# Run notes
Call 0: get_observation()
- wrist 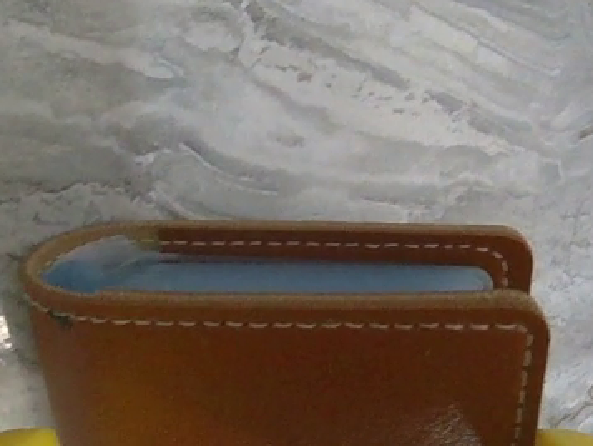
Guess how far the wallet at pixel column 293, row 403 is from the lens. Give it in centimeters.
8.6 cm
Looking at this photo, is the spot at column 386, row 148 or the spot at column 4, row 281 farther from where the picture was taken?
the spot at column 386, row 148
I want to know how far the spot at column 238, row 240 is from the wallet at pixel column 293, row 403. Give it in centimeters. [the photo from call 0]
2.7 cm
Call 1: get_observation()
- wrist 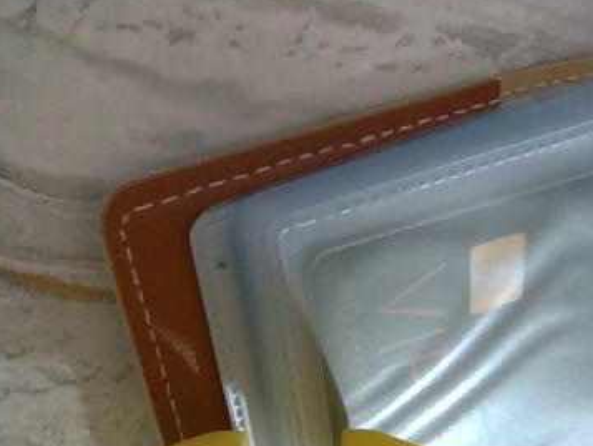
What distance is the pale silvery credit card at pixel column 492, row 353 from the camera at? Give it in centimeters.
9.9 cm
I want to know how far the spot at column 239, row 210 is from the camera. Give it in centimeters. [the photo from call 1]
7.9 cm
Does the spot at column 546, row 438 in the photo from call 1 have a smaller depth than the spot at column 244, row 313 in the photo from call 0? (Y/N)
N
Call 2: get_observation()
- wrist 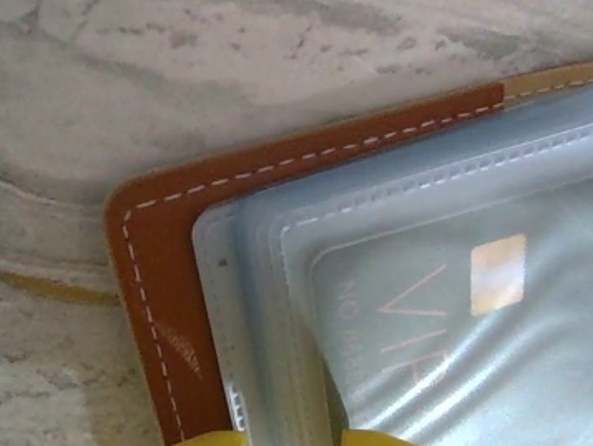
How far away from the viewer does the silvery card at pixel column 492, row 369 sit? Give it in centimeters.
9.9 cm
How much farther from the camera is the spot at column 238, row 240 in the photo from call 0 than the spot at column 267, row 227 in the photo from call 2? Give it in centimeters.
2.3 cm
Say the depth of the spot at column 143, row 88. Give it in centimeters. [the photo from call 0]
10.4 cm
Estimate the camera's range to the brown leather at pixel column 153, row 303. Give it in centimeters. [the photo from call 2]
8.1 cm
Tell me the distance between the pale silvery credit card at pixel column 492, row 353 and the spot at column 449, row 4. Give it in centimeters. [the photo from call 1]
5.1 cm
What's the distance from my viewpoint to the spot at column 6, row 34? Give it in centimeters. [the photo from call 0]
8.9 cm
